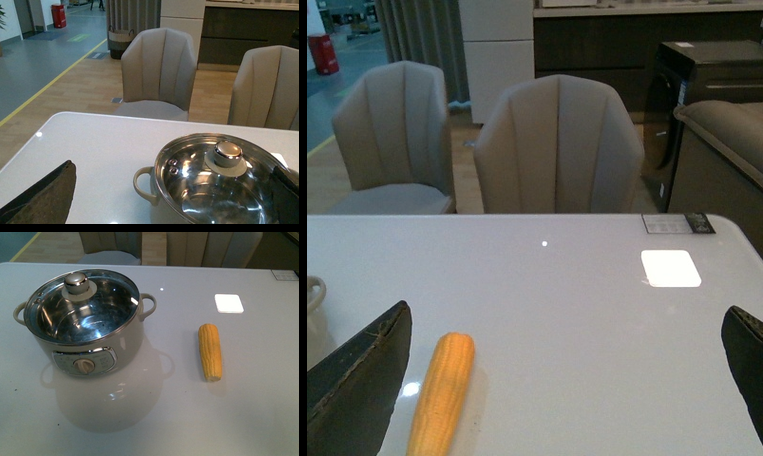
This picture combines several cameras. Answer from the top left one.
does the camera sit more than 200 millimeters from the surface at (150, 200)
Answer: yes
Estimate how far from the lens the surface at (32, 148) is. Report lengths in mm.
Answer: ~676 millimeters
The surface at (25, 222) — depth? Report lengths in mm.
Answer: ~65 millimeters
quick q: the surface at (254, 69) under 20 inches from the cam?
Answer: no
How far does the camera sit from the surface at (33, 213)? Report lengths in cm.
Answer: ~6.8 centimeters
